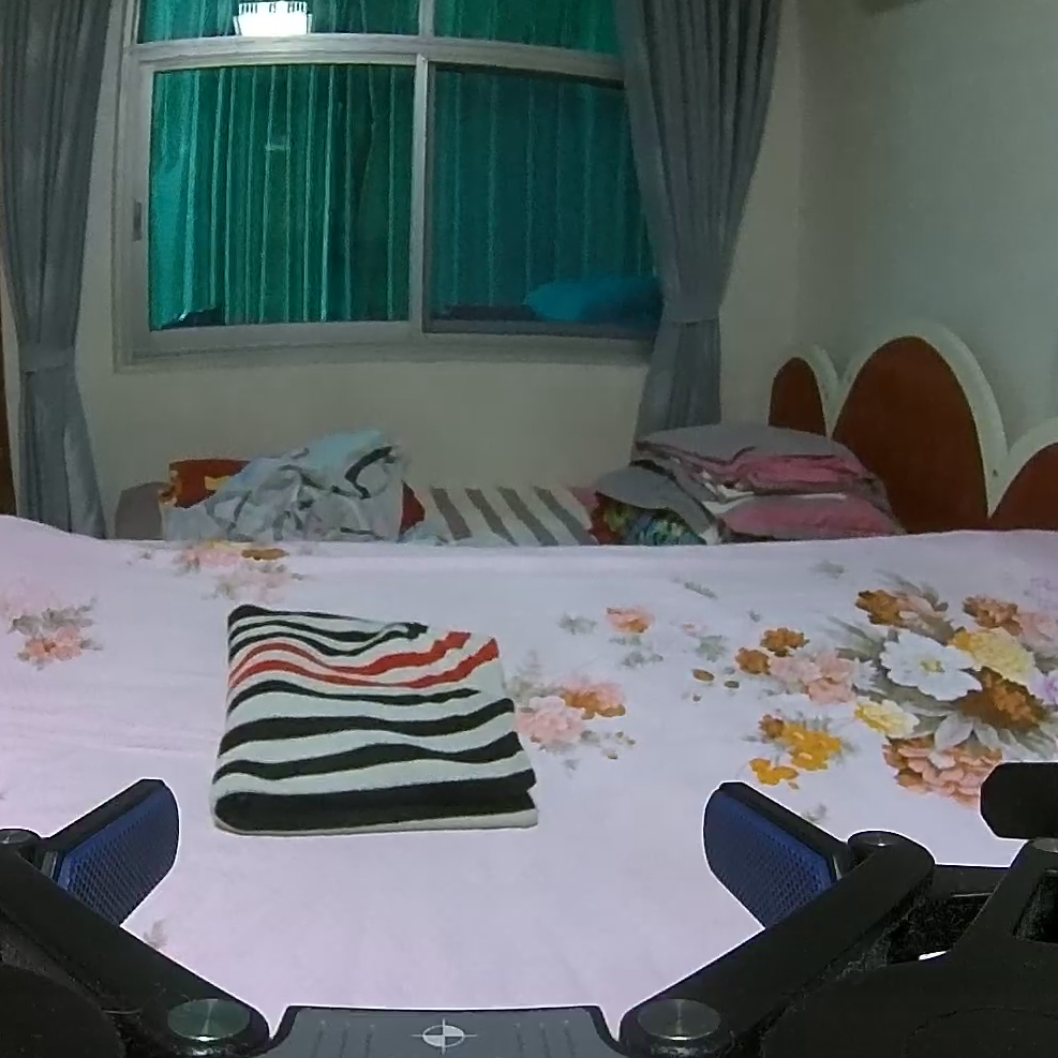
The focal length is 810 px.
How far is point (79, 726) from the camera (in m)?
0.606
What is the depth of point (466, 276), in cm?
232.7
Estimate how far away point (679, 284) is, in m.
2.281
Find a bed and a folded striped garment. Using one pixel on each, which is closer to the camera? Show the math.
Bed: pixel (339, 917), depth ≈ 44.4 cm
Folded striped garment: pixel (371, 729), depth ≈ 62.2 cm
Depths: 44.4 < 62.2
Answer: bed
